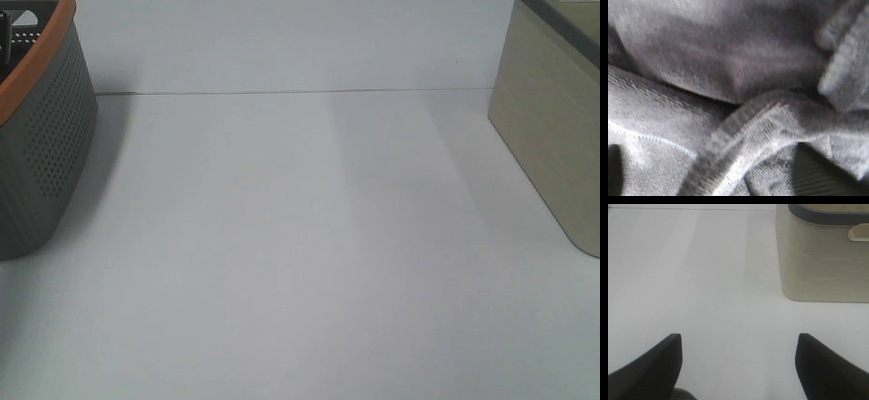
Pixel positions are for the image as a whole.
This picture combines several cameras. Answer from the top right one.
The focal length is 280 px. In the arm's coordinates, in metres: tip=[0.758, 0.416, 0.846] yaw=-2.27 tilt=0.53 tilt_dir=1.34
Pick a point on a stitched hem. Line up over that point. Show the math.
Stitched hem: pixel (736, 142)
Where the gripper would land: (741, 111)
Gap right in the image ≈ 0.011 m
Gap up in the image ≈ 0.016 m (as if seen from straight overhead; perspective puts the point's pixel below the landing spot)
Image right, in the arm's axes = (cos(yaw), sin(yaw)) = (cos(-2.27), sin(-2.27)) = (-0.644, -0.765)
Image up, in the arm's axes = (-sin(yaw), cos(yaw)) = (0.765, -0.644)
Move = gap right × image right + gap up × image up = 0.011 × (-0.644, -0.765) + 0.016 × (0.765, -0.644) = (0.005, -0.019) m
Target = tip + move = (0.758, 0.416) + (0.005, -0.019) = (0.763, 0.397) m
Length of the move = √(0.005² + (-0.019)²) = 0.01965 m
Lined up already (within 0.02 m)? 0.01965 < 0.02, so yes
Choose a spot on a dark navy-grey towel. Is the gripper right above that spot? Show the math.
Dark navy-grey towel: pixel (713, 50)
Where the gripper would land: (741, 111)
Gap right in the image ≈ -0.020 m
Gap up in the image ≈ 0.029 m
Image right, in the arm's axes = (cos(yaw), sin(yaw)) = (cos(-2.27), sin(-2.27)) = (-0.644, -0.765)
Image up, in the arm's axes = (-sin(yaw), cos(yaw)) = (0.765, -0.644)
Move = gap right × image right + gap up × image up = -0.020 × (-0.644, -0.765) + 0.029 × (0.765, -0.644) = (0.035, -0.003) m
Target = tip + move = (0.758, 0.416) + (0.035, -0.003) = (0.793, 0.413) m
Length of the move = √(0.035² + (-0.003)²) = 0.035 m
Lined up (within 0.02 m)? 0.035 ≥ 0.02, so no
